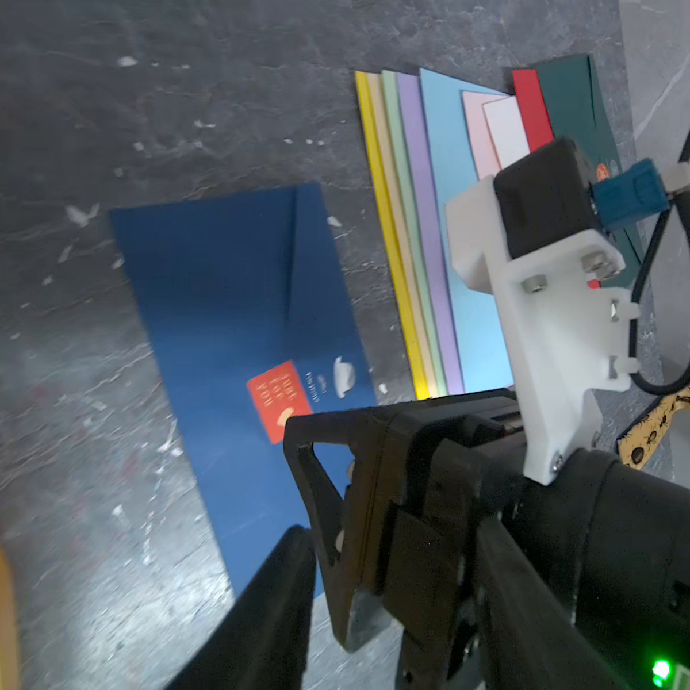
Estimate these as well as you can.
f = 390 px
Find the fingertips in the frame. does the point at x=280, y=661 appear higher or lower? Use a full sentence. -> In the frame, the point at x=280, y=661 appears lower than the fingertips.
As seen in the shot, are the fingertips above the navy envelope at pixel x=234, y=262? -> Nope.
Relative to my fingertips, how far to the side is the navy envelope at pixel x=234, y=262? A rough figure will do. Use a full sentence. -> Lining my fingers up with the navy envelope at pixel x=234, y=262 takes a sideways move of 9 cm to the left.
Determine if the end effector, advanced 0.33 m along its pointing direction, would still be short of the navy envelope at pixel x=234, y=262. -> Nope
